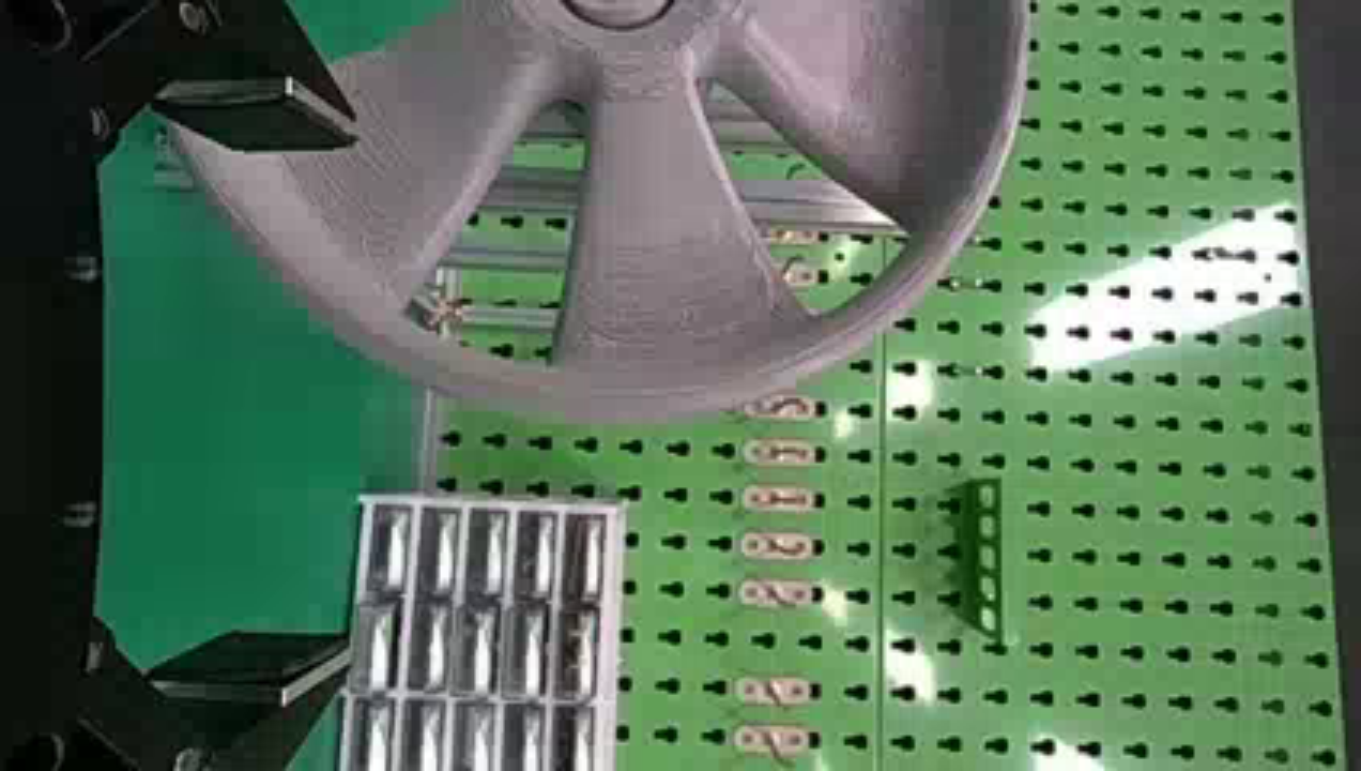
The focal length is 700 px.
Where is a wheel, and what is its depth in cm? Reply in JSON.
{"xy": [881, 78], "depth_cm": 24.6}
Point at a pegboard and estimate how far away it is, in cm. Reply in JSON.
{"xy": [1089, 377], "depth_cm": 77.8}
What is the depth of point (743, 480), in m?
0.754
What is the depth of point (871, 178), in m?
0.253
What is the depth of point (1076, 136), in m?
0.810
